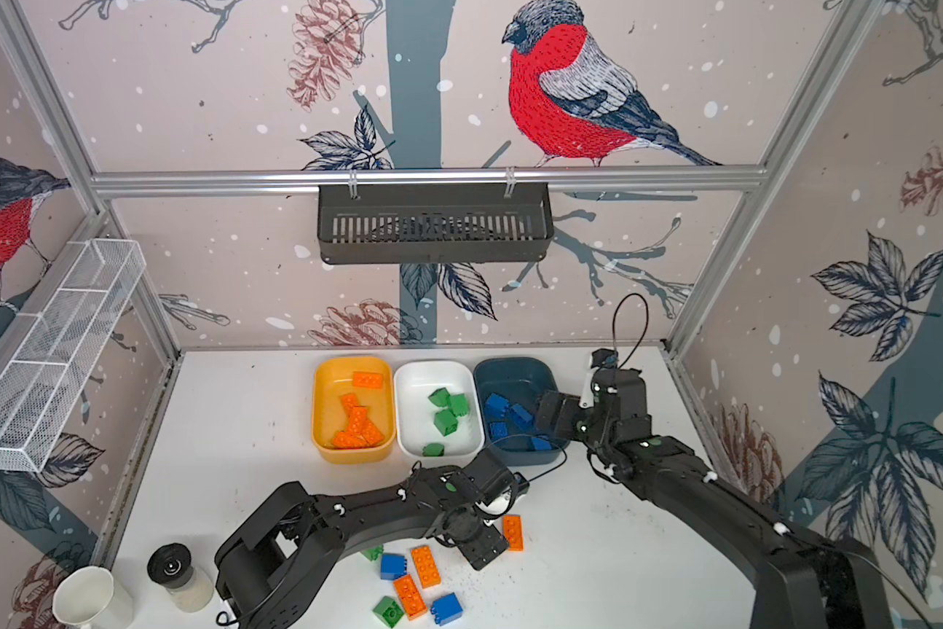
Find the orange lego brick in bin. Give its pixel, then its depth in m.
(361, 379), 1.155 m
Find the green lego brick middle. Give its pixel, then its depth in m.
(459, 403), 1.096 m
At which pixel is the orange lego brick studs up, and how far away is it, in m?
(425, 563), 0.885 m
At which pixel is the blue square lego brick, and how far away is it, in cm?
(494, 403), 109.3 cm
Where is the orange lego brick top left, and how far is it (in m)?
(350, 437), 1.063 m
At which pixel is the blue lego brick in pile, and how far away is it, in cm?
(389, 562), 89.5 cm
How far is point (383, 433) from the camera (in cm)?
107.9
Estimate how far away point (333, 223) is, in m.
0.96
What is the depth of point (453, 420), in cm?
107.1
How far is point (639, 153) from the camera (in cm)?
93.7
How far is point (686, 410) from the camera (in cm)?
112.0
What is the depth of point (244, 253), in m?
1.09
